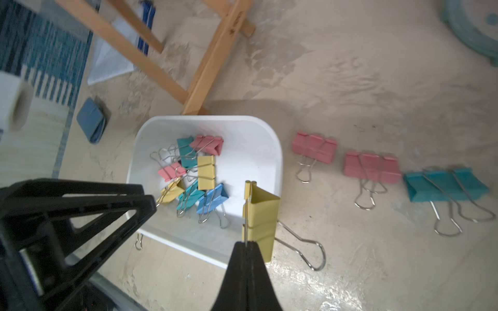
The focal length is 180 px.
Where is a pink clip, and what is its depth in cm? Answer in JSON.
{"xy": [317, 147], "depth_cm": 22.0}
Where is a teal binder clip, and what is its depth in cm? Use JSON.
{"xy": [187, 152], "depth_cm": 30.2}
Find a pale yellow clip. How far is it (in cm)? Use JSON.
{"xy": [175, 190], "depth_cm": 30.0}
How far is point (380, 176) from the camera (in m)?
0.191
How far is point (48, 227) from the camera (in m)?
0.101
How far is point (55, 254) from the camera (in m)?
0.102
